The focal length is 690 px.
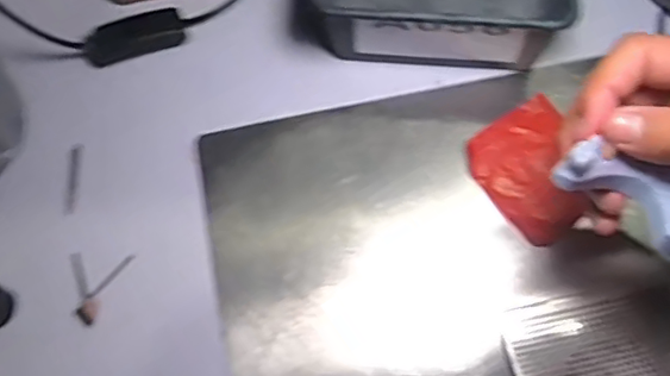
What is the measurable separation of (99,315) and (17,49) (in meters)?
0.187

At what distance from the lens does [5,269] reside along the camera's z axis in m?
0.393

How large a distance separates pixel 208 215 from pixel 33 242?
102mm

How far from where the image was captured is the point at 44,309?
387mm

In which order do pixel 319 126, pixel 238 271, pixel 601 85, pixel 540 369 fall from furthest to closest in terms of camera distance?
pixel 319 126 > pixel 238 271 > pixel 540 369 > pixel 601 85

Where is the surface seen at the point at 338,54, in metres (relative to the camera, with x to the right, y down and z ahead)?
(0.002, -0.086, 0.439)

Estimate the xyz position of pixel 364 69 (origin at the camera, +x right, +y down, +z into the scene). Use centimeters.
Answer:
(1.9, -7.6, 44.2)

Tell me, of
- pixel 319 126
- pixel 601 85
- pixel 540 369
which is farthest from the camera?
pixel 319 126

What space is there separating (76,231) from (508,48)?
0.284 metres

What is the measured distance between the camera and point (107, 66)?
0.450 m

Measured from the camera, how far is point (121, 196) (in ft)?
1.367

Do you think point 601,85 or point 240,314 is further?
point 240,314

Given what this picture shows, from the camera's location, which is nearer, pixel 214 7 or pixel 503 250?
pixel 503 250

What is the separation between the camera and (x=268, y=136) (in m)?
0.430

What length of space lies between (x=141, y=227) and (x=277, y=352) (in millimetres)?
112

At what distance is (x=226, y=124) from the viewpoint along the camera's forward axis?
43.0 centimetres

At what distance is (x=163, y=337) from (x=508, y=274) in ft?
0.651

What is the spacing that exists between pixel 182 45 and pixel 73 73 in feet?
0.238

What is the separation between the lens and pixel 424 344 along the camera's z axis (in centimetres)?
37.7

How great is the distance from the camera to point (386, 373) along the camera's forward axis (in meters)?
0.370

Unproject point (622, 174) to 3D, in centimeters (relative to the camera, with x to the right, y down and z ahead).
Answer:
(12.2, -0.6, 29.0)

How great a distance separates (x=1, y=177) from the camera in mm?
423
